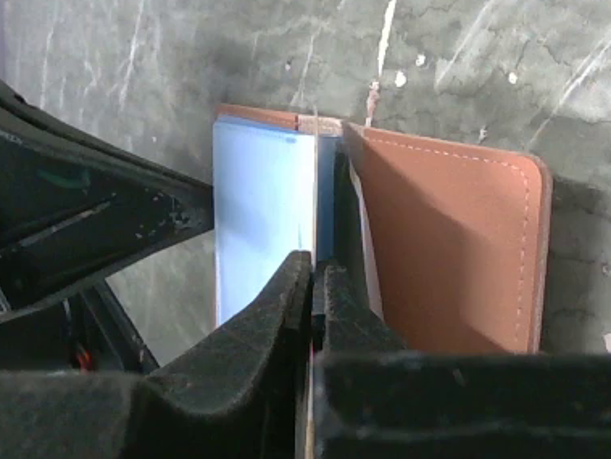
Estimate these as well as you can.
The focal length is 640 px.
depth to the point at 363,55: 174 millimeters
sensor-to-point at 252,208 distance: 211 millimeters
the point at 597,247 depth from viewpoint: 123 millimeters
